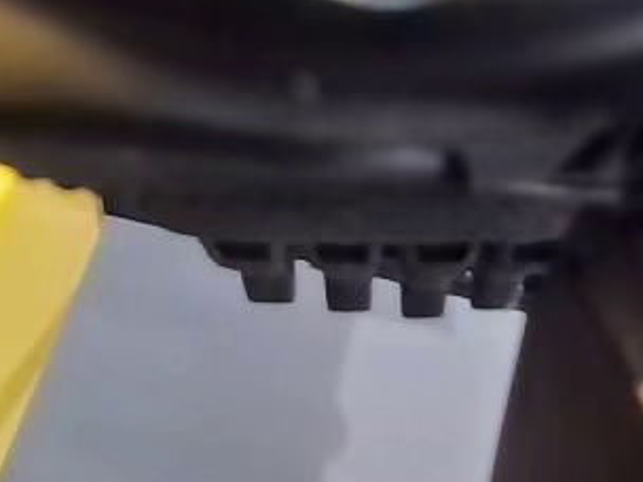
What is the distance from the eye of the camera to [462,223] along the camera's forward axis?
0.071m

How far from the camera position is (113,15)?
5.6 centimetres

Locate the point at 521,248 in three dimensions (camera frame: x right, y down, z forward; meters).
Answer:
(0.028, 0.001, 0.087)

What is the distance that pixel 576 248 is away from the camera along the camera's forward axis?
2.37 inches

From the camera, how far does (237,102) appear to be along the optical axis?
0.057 metres

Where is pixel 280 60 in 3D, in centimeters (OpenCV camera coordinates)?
(-0.3, -1.4, 5.5)

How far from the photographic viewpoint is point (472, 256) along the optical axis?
0.105 m

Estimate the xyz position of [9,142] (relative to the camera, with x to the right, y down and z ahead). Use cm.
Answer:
(-2.8, -0.8, 6.4)

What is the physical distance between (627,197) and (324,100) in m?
0.028

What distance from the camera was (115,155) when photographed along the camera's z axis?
6.3 centimetres

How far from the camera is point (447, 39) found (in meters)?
0.052

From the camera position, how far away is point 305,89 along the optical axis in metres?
0.055

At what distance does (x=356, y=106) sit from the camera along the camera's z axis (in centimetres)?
5.5

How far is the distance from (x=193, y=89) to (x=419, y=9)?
1.9cm
